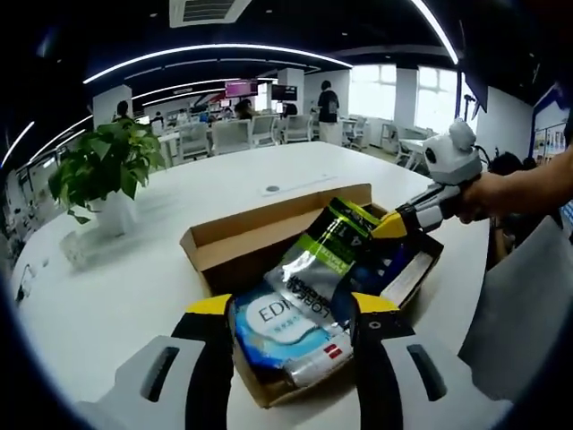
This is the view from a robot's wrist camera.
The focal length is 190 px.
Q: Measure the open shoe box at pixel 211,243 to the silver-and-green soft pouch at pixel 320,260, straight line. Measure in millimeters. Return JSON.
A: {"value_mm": 206}
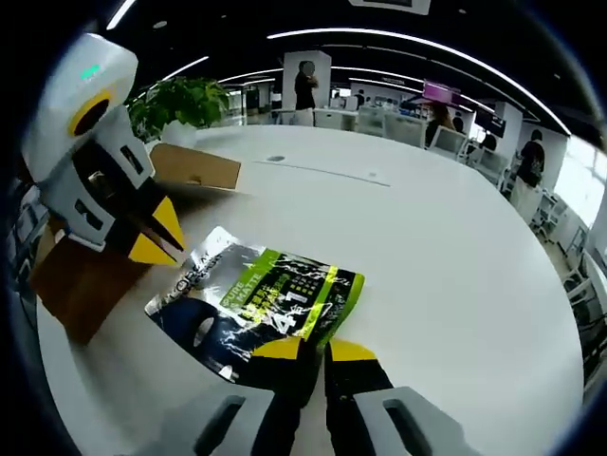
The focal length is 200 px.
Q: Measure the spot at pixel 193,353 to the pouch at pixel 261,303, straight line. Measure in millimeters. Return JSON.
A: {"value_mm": 65}
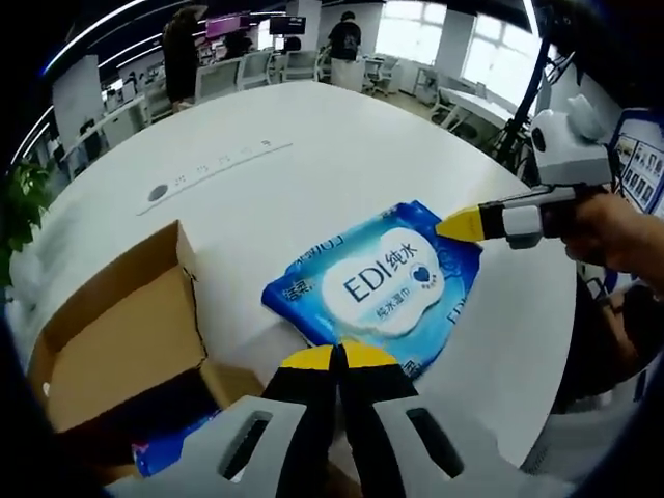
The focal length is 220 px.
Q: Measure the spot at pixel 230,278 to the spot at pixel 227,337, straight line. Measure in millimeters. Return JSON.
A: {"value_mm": 57}
